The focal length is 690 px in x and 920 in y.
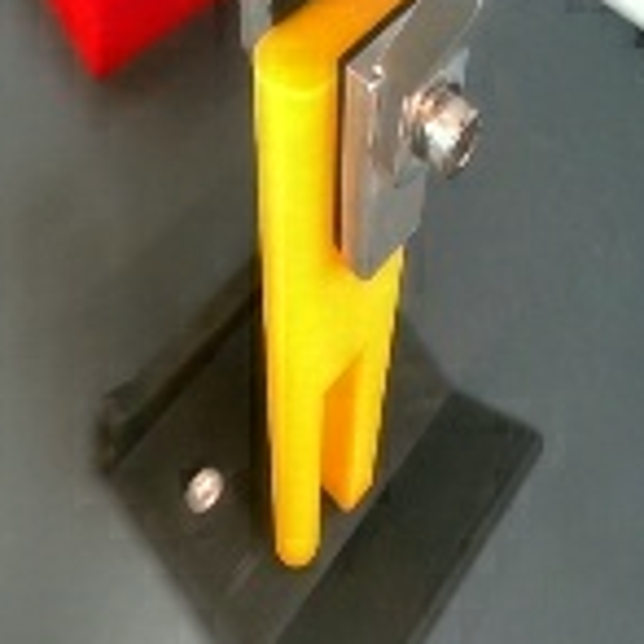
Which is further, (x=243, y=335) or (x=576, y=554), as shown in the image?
(x=576, y=554)

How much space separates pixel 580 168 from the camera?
1.116 ft

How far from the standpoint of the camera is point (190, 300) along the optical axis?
0.849 ft

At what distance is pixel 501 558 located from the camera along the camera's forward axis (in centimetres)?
27.8

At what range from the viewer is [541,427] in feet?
0.98

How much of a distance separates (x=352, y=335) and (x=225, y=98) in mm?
142

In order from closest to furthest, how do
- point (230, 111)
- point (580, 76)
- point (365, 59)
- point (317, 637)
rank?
point (365, 59) < point (317, 637) < point (230, 111) < point (580, 76)

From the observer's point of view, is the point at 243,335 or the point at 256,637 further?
the point at 243,335

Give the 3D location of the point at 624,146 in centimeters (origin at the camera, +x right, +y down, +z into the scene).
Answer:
(15.5, -6.8, 35.3)

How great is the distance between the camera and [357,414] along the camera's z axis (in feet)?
0.66

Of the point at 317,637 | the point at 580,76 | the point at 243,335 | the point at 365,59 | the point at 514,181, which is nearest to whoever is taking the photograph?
the point at 365,59

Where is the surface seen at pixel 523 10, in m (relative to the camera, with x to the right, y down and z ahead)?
(0.103, -0.119, 0.351)

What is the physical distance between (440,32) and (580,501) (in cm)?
23.1

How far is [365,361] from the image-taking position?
184 millimetres

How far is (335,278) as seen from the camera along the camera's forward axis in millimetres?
150

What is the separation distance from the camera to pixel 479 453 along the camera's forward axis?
25.6cm

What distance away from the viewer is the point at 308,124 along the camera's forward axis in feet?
0.40

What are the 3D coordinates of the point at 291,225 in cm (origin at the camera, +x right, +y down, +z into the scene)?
(-0.6, -1.4, 13.5)

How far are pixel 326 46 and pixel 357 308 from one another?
56 mm

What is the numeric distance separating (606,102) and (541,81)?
0.131ft

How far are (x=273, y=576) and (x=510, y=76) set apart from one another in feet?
0.71

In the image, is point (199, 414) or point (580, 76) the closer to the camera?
point (199, 414)

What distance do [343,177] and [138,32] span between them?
16.6 centimetres
